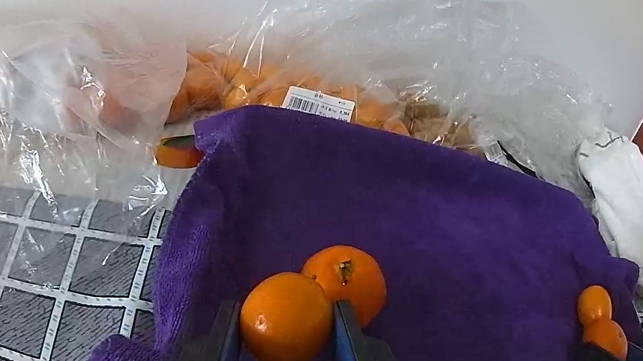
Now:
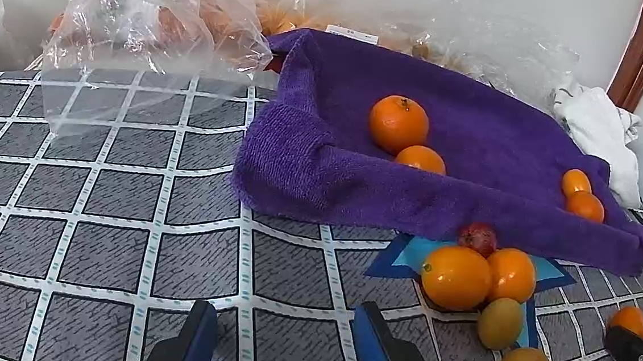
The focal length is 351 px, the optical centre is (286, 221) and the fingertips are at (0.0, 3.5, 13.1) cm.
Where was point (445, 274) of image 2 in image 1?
out of view
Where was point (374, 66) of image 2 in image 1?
[339, 156]
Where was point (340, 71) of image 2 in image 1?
[290, 168]
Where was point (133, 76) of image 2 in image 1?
[26, 203]
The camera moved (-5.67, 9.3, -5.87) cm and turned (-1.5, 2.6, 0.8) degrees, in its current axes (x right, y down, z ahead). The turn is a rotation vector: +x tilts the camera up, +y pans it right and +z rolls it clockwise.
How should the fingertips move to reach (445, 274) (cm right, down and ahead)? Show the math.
Same point in image 1: out of view, so can't triangulate
Depth by eye ≈ 14.4 cm
Right of the camera ≈ 7.1 cm
Down from the camera ≈ 2.4 cm
Offset = (right, down, depth) − fingertips = (7.1, 2.4, 14.4) − (0.0, 3.5, 13.1) = (7.1, -1.1, 1.3) cm
Would the fingertips close on that exact spot? no
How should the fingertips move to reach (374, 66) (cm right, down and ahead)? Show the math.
Same point in image 1: (339, 156)
Lens distortion: too large to triangulate
Depth by eye ≈ 30.2 cm
Right of the camera ≈ 8.4 cm
Down from the camera ≈ -14.8 cm
Offset = (right, down, depth) − fingertips = (8.4, -14.8, 30.2) − (0.0, 3.5, 13.1) = (8.4, -18.3, 17.1) cm
Would the fingertips close on that exact spot? no
